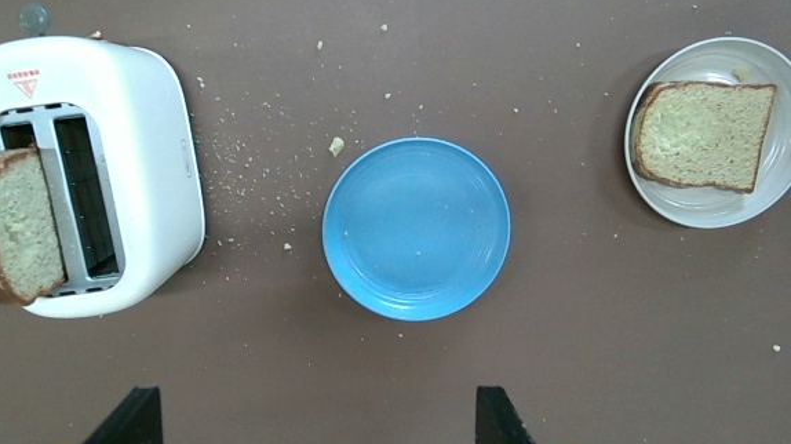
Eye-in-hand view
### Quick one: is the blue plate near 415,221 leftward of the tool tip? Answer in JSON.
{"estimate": false}

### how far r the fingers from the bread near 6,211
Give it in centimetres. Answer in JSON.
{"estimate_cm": 31.0}

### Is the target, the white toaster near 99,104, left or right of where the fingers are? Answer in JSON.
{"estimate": "left"}

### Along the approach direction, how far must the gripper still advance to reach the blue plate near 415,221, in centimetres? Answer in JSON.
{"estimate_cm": 41.5}

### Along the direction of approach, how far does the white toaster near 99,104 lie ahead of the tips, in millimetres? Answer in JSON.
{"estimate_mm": 245}

